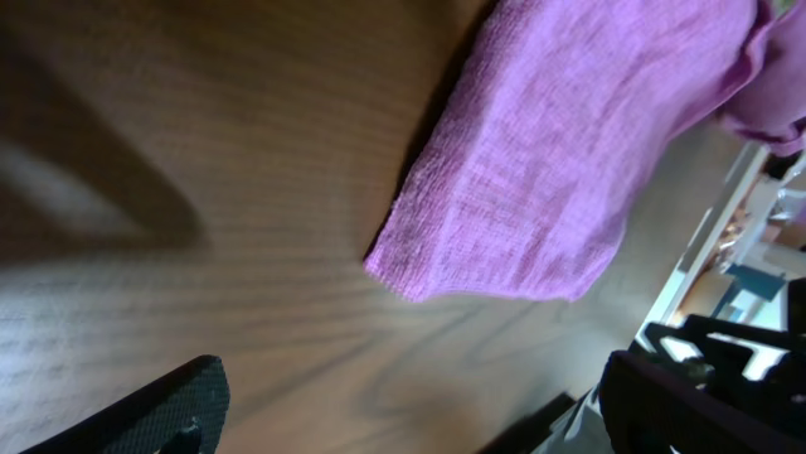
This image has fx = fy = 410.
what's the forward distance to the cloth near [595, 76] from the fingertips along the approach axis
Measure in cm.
~15.9cm

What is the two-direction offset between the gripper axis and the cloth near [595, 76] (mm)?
right 101mm, then up 49mm

